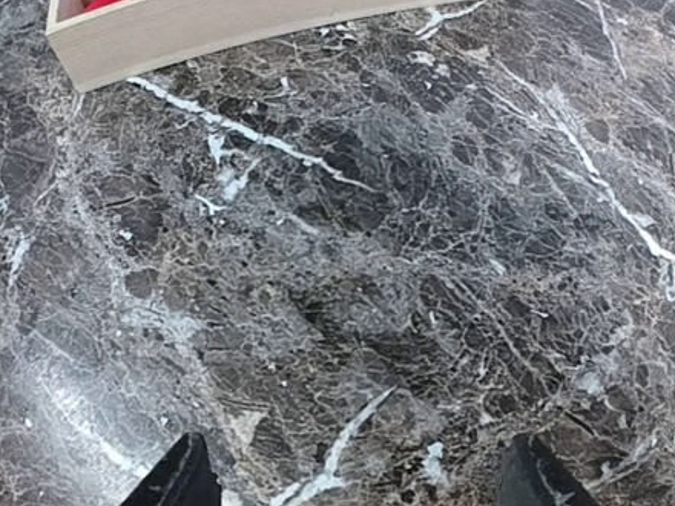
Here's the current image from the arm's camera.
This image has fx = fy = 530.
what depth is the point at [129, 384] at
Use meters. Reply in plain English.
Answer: The point at [129, 384] has a depth from the camera of 0.218 meters.
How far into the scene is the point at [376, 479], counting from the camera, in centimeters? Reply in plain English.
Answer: The point at [376, 479] lies at roughly 19.9 centimeters from the camera.
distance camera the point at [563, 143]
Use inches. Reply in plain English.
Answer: The point at [563, 143] appears at a camera distance of 10.5 inches.
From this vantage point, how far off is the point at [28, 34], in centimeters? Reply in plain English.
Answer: The depth of the point at [28, 34] is 32.6 centimeters.
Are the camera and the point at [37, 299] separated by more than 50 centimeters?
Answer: no
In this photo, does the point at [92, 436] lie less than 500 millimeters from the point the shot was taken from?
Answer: yes
